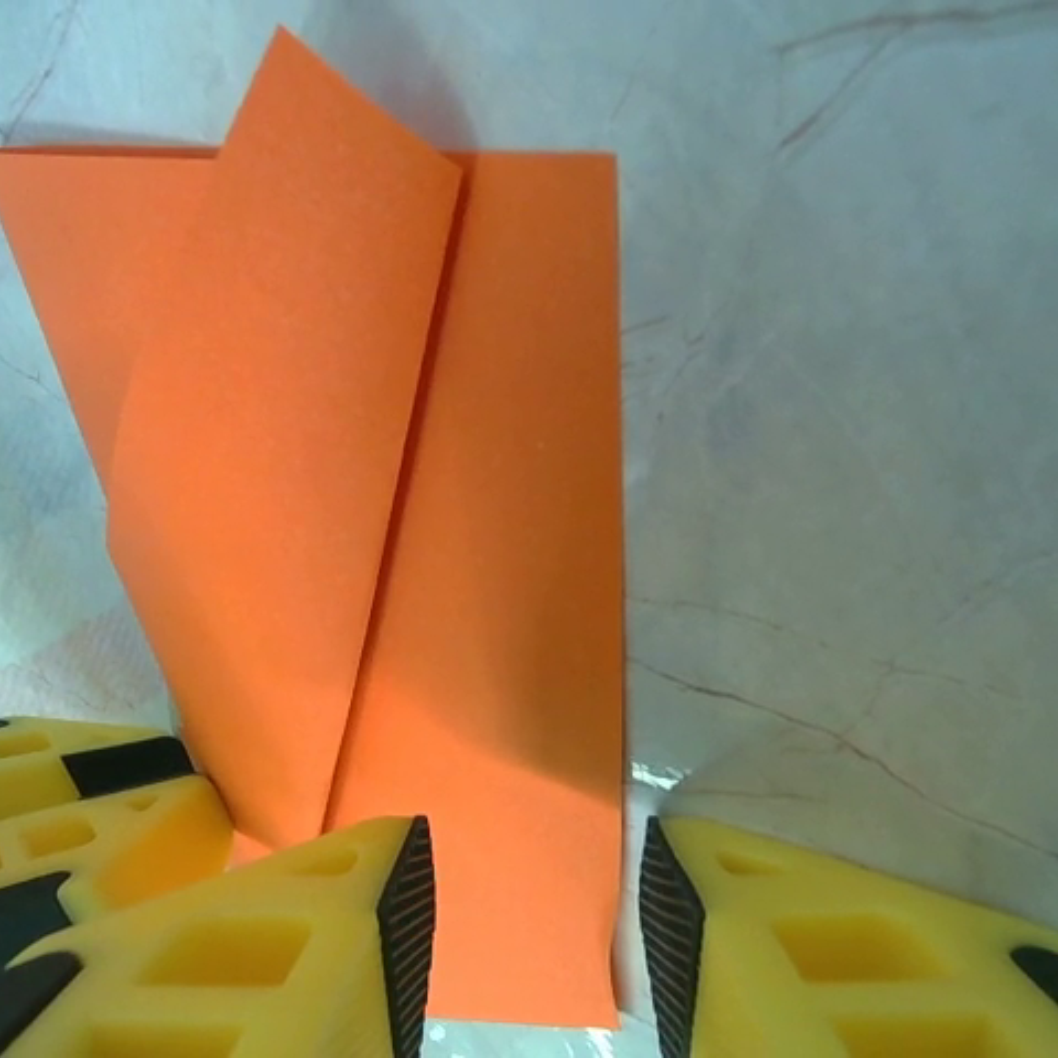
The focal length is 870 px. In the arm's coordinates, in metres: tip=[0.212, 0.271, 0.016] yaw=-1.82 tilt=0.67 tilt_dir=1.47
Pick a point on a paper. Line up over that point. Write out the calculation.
Paper: at (247, 397)
Where the gripper would land: (577, 814)
Error right in the image ≈ -0.041 m
Error up in the image ≈ 0.042 m
Image right, in the arm's axes = (cos(yaw), sin(yaw)) = (cos(-1.82), sin(-1.82)) = (-0.247, -0.969)
Image up, in the arm's axes = (-sin(yaw), cos(yaw)) = (0.969, -0.247)
Move = error right × image right + error up × image up = -0.041 × (-0.247, -0.969) + 0.042 × (0.969, -0.247) = (0.051, 0.029) m
New position = tip + move = (0.212, 0.271) + (0.051, 0.029) = (0.263, 0.300) m
Distance to move = √(0.051² + 0.029²) = 0.059 m
Lined up to begin with (within 0.02 m)? 0.059 ≥ 0.02, so no
